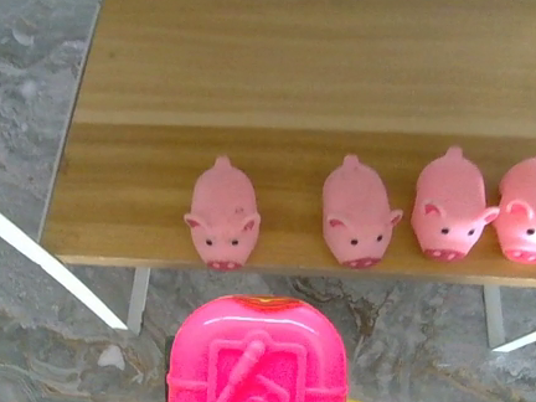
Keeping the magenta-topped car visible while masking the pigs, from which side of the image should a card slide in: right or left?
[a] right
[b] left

a

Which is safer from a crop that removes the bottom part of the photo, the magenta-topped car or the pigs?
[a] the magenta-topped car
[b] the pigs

b

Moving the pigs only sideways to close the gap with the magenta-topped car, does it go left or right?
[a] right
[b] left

b

